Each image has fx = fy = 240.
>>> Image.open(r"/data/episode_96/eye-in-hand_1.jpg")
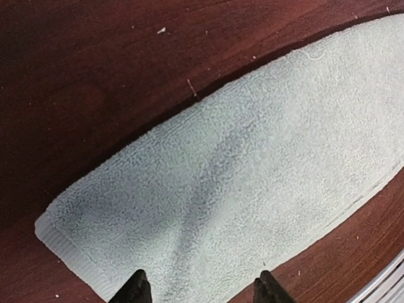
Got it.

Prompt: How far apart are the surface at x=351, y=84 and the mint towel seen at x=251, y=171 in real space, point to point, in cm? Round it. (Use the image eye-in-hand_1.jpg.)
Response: Going straight from the surface at x=351, y=84 to the mint towel seen at x=251, y=171 covers 10 cm.

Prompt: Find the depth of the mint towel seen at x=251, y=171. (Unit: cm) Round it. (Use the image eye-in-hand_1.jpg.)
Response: Relative to the camera, the mint towel seen at x=251, y=171 sits at a depth of 15 cm.

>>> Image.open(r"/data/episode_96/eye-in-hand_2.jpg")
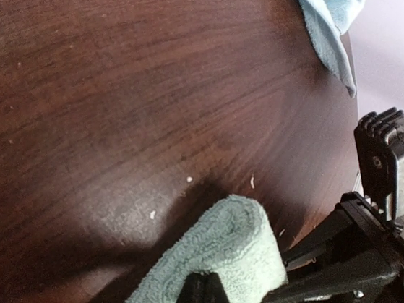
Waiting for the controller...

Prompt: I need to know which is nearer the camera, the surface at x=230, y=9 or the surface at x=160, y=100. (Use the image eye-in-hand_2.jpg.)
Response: Of the surface at x=230, y=9 and the surface at x=160, y=100, the lower depth value goes to the surface at x=160, y=100.

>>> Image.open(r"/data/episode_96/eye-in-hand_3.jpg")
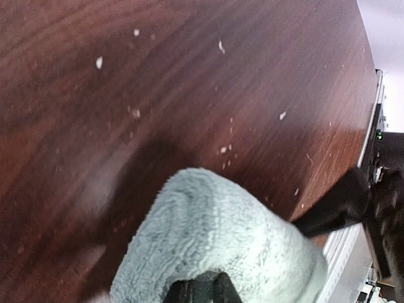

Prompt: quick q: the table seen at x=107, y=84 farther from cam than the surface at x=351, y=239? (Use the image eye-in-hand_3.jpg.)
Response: nope

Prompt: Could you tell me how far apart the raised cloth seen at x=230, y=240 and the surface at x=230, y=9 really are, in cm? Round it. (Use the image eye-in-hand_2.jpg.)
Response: The raised cloth seen at x=230, y=240 and the surface at x=230, y=9 sit about 11 cm from each other.

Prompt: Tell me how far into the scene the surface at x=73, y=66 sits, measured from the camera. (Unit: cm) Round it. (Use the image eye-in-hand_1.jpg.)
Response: From where the picture was taken, the surface at x=73, y=66 is about 13 cm away.

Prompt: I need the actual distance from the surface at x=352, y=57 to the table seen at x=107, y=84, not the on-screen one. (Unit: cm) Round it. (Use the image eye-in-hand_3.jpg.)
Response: Taking depth into account, the surface at x=352, y=57 and the table seen at x=107, y=84 are 33 cm apart.

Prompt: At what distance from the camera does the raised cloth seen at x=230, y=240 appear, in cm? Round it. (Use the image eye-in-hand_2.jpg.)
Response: The raised cloth seen at x=230, y=240 is at a depth of 10 cm.

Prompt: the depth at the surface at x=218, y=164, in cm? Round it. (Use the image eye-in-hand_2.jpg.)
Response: The surface at x=218, y=164 is at a depth of 11 cm.

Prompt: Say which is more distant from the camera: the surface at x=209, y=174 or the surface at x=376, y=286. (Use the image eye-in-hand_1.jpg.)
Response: Checking the surface at x=209, y=174 against the surface at x=376, y=286, the farther from the camera turns out to be the surface at x=376, y=286.

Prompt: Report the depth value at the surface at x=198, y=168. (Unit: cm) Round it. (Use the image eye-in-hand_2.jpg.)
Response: The surface at x=198, y=168 appears at a camera distance of 10 cm.

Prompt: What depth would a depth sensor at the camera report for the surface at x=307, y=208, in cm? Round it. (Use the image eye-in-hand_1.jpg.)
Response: The estimated depth of the surface at x=307, y=208 from the camera is 16 cm.

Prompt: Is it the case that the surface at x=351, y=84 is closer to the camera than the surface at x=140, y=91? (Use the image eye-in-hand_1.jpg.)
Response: nope

